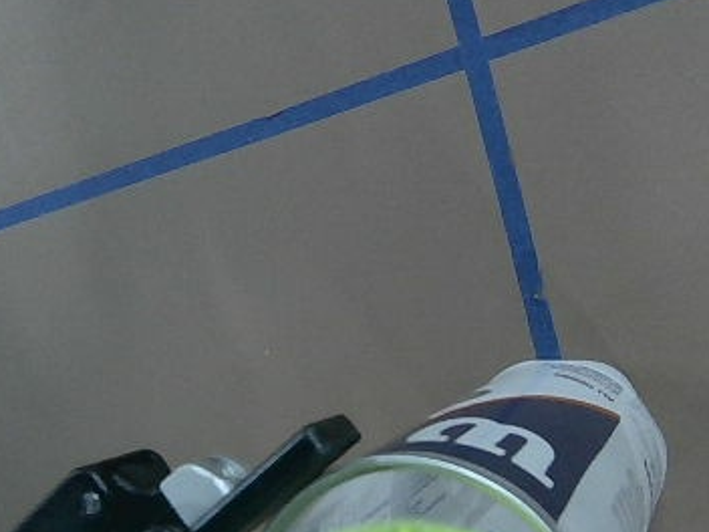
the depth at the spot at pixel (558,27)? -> 37.2 cm.
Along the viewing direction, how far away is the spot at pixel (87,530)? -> 19.6 cm.
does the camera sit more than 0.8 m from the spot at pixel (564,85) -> No.
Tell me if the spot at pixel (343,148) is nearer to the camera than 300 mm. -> No.
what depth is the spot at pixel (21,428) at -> 47.5 cm.
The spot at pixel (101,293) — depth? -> 45.4 cm.
